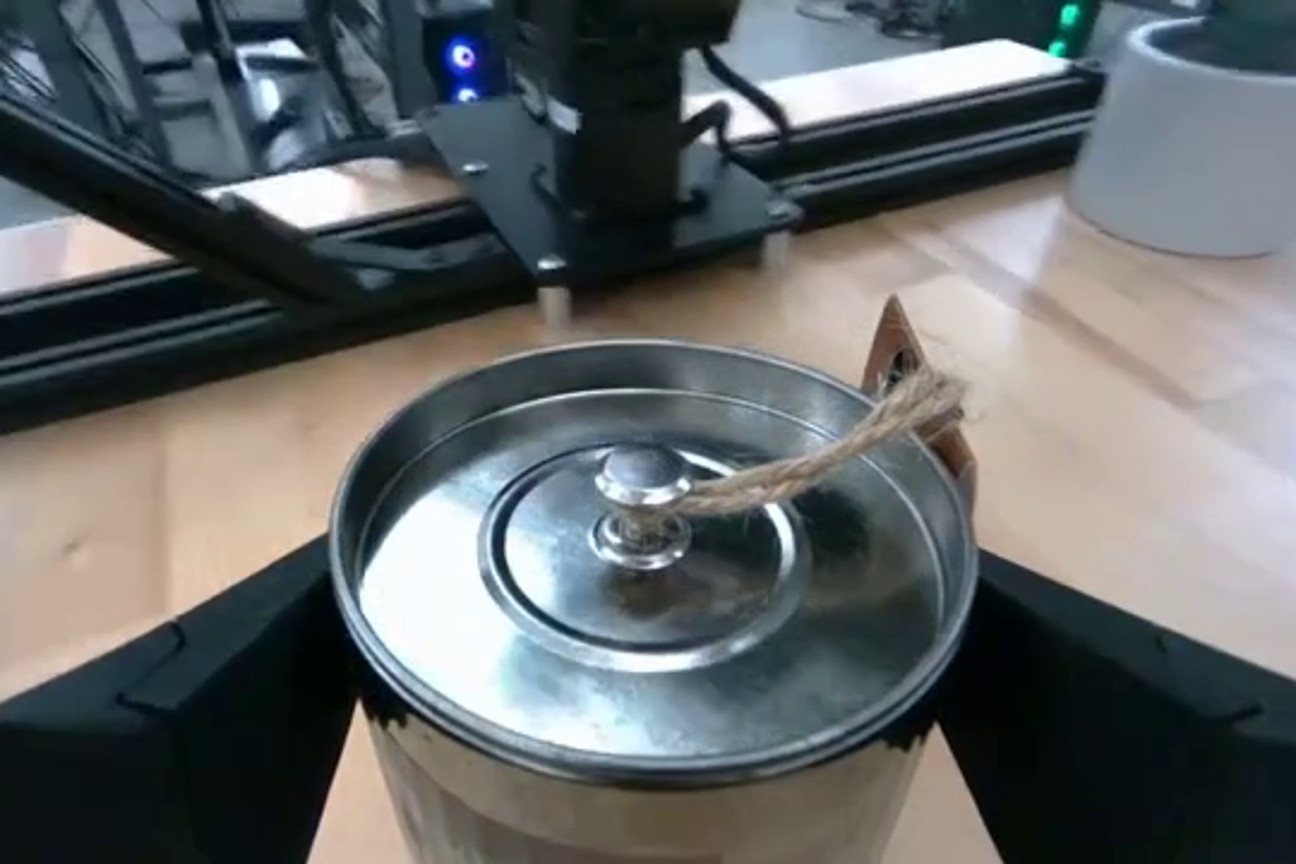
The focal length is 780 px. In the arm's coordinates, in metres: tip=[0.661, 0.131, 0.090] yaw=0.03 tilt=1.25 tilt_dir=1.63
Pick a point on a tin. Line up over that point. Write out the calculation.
Tin: at (654, 565)
Going straight down, the gripper lands at: (647, 559)
Gap right in the picture ≈ 0.001 m
Gap up in the picture ≈ -0.011 m
Picture right, in the arm's axes = (cos(yaw), sin(yaw)) = (cos(0.03), sin(0.03)) = (1.000, 0.030)
Picture up, in the arm's axes = (-sin(yaw), cos(yaw)) = (-0.030, 1.000)
Move = gap right × picture right + gap up × picture up = 0.001 × (1.000, 0.030) + (-0.011) × (-0.030, 1.000) = (0.001, -0.011) m
Target = tip + move = (0.661, 0.131) + (0.001, -0.011) = (0.662, 0.120) m
Distance to move = √(0.001² + (-0.011)²) = 0.011 m
Already lined up (within 0.02 m)? 0.011 < 0.02, so yes
